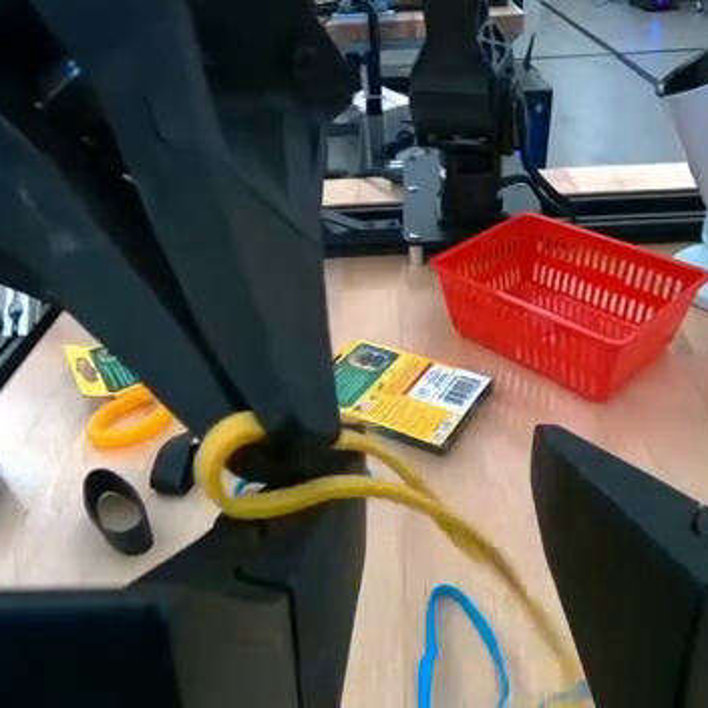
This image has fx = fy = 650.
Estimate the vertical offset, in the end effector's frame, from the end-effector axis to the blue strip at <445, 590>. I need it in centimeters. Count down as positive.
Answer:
15.6
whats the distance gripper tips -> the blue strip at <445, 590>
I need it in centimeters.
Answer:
21.4
